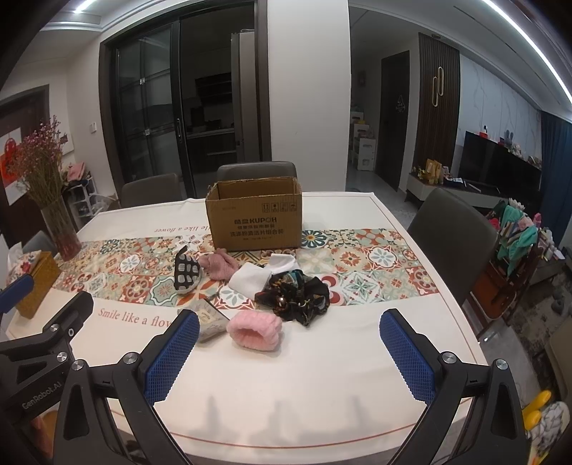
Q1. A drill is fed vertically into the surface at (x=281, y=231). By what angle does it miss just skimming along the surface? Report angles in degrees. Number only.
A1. 1

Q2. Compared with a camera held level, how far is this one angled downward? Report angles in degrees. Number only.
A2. 33

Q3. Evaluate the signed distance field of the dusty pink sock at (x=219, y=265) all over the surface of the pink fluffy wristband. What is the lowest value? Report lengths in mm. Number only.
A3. 136

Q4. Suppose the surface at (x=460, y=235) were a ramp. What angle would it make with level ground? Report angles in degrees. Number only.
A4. 66

